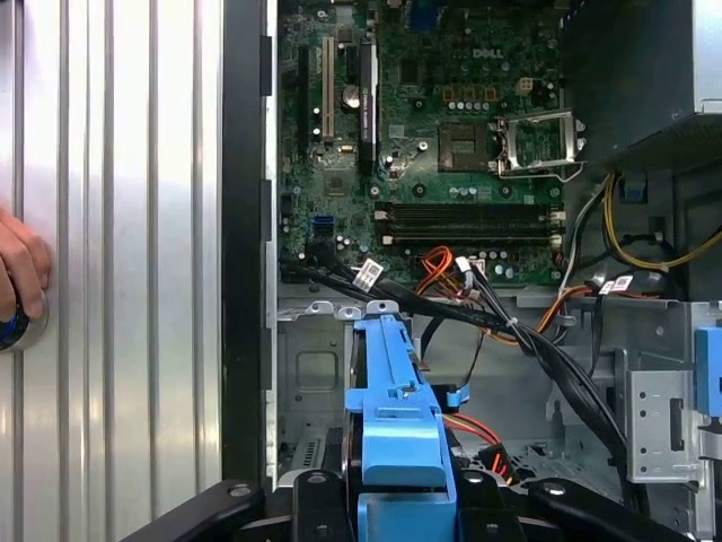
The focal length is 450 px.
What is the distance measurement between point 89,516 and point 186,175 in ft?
1.03

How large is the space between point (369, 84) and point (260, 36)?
10.8cm

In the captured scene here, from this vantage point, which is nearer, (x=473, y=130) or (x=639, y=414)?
(x=639, y=414)

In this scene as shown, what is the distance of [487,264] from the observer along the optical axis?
0.38m

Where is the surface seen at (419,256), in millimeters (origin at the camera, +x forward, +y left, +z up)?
(363, -49, 15)

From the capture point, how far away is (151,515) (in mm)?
393

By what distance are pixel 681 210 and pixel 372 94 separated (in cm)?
29.7

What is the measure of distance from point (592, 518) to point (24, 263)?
0.41 meters

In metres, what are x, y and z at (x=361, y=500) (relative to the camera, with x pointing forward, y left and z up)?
(0.101, -0.001, -0.051)

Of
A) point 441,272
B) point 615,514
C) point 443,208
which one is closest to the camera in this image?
point 615,514

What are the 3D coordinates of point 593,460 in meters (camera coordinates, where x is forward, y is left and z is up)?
(0.346, -0.184, -0.144)

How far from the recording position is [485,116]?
0.39 metres

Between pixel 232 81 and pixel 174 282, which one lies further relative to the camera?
pixel 174 282

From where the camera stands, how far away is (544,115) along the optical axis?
37.2cm

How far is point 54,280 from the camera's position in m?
0.39

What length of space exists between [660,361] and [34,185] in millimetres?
505

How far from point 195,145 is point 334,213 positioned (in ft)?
0.47

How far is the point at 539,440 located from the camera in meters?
0.40

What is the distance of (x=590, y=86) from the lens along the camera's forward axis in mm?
355

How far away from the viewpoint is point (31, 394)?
39.2cm

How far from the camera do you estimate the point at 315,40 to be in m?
0.39

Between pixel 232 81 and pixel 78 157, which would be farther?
pixel 78 157

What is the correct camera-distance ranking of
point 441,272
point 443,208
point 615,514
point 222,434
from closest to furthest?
1. point 615,514
2. point 222,434
3. point 441,272
4. point 443,208
